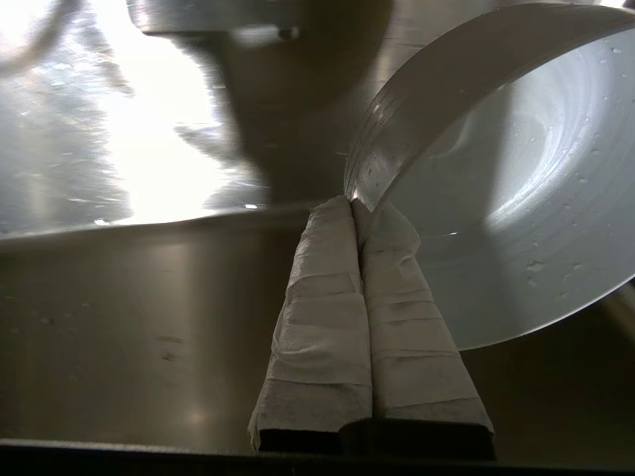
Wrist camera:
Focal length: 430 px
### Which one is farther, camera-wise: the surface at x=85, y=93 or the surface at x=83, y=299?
the surface at x=83, y=299

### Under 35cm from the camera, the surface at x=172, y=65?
yes

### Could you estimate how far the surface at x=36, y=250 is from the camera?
around 23.8cm

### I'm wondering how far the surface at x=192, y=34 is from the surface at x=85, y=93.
around 5.8cm

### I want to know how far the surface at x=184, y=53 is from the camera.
around 19.6cm

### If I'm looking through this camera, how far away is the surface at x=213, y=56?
around 20.0cm

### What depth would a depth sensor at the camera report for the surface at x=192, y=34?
around 19.2cm

